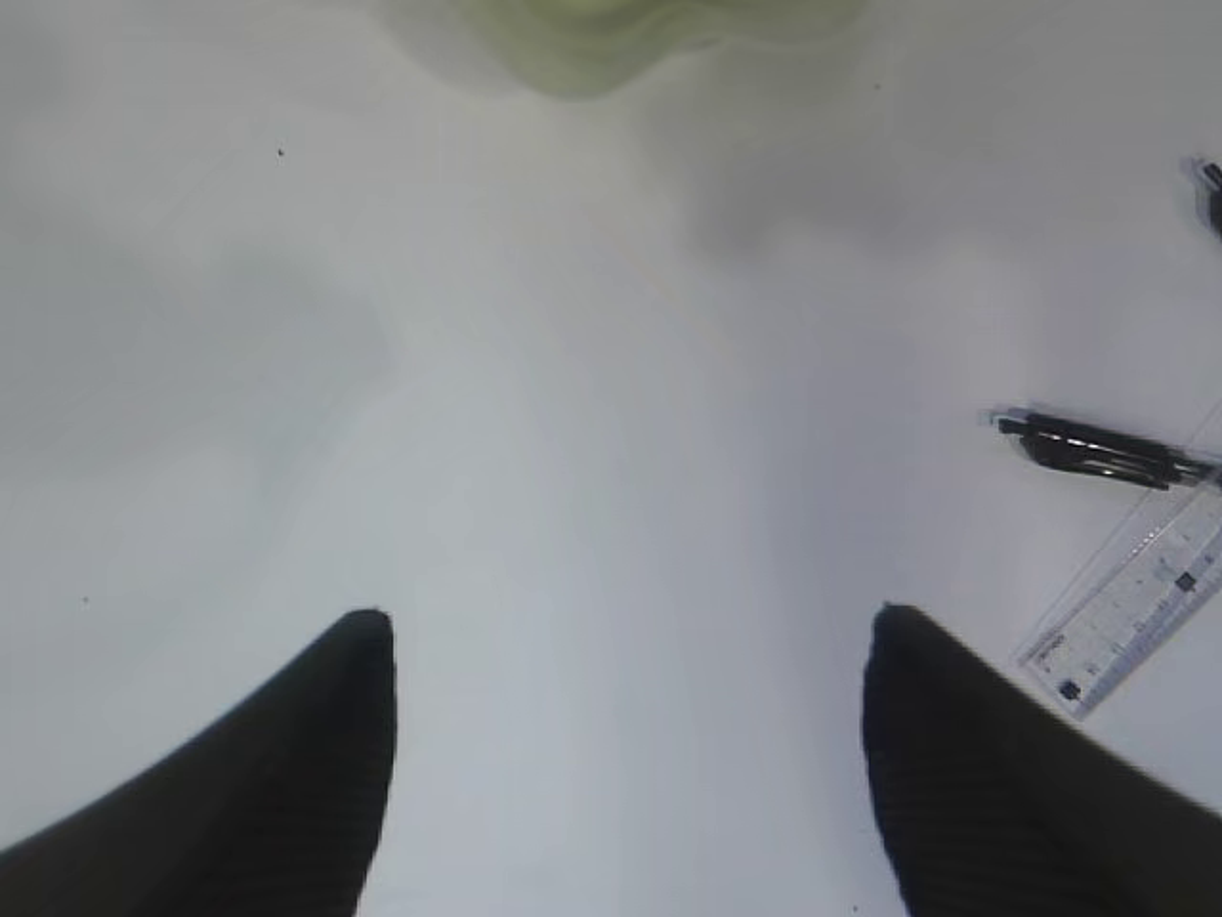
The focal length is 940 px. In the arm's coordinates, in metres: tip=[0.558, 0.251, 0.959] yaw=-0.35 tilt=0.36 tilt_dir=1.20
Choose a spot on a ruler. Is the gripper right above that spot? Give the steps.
Ruler: at (1169, 577)
Spot straight below the gripper: (616, 521)
Error right in the picture ≈ 0.179 m
Error up in the picture ≈ -0.018 m
Picture right, in the arm's axes = (cos(yaw), sin(yaw)) = (cos(-0.35), sin(-0.35)) = (0.939, -0.343)
Picture up, in the arm's axes = (-sin(yaw), cos(yaw)) = (0.343, 0.939)
Move = error right · picture right + error up · picture up = 0.179 · (0.939, -0.343) + (-0.018) · (0.343, 0.939) = (0.162, -0.078) m
Goal = tip + move = (0.558, 0.251) + (0.162, -0.078) = (0.720, 0.173) m
Distance to move = √(0.162² + (-0.078)²) = 0.180 m
Lined up (within 0.02 m)? 0.180 ≥ 0.02, so no
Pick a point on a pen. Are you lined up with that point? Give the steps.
Pen: at (1072, 447)
Spot straight below the gripper: (616, 521)
Error right in the picture ≈ 0.145 m
Error up in the picture ≈ 0.024 m
Picture right, in the arm's axes = (cos(yaw), sin(yaw)) = (cos(-0.35), sin(-0.35)) = (0.939, -0.343)
Picture up, in the arm's axes = (-sin(yaw), cos(yaw)) = (0.343, 0.939)
Move = error right · picture right + error up · picture up = 0.145 · (0.939, -0.343) + 0.024 · (0.343, 0.939) = (0.144, -0.027) m
Goal = tip + move = (0.558, 0.251) + (0.144, -0.027) = (0.702, 0.224) m
Distance to move = √(0.144² + (-0.027)²) = 0.147 m
Lined up (within 0.02 m)? 0.147 ≥ 0.02, so no
